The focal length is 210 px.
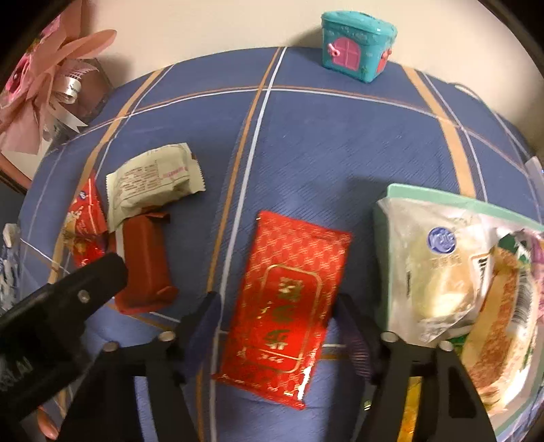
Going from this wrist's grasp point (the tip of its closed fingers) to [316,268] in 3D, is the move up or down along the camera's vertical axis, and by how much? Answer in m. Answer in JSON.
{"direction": "up", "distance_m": 0.020}

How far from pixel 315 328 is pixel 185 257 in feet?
0.310

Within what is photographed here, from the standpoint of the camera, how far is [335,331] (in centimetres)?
11.2

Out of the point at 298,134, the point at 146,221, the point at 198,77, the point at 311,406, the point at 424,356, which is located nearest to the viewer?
the point at 424,356

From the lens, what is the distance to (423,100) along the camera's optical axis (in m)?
0.166

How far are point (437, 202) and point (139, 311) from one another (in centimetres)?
20.8

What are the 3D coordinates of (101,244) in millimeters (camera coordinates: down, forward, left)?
(4, 119, 133)

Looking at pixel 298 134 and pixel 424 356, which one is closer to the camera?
pixel 424 356

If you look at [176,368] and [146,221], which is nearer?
[176,368]

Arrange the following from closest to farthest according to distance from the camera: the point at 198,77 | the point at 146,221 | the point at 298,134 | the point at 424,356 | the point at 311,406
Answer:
the point at 424,356
the point at 311,406
the point at 146,221
the point at 298,134
the point at 198,77

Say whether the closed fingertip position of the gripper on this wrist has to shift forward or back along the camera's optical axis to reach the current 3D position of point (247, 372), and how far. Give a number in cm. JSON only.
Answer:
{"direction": "back", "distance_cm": 2.8}

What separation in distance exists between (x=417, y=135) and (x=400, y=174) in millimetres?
64

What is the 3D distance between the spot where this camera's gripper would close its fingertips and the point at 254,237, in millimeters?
40

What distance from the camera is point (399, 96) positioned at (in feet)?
0.552

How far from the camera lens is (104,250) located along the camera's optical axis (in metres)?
0.128

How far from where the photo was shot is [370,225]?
128 millimetres

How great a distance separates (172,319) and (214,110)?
190 mm

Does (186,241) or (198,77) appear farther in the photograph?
(198,77)

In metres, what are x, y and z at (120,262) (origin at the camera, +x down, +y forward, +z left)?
(0.011, 0.079, 0.074)

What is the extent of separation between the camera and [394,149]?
0.144m

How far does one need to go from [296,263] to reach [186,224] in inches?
3.22

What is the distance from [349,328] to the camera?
89 mm

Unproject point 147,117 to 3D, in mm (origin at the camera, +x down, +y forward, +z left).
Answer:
(-150, 188, 158)

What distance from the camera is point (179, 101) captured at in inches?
7.43

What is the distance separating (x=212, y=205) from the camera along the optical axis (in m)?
0.142

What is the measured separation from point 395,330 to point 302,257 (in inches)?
2.61

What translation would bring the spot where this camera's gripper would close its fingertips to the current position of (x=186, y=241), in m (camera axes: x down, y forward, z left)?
(-0.035, 0.007, 0.063)
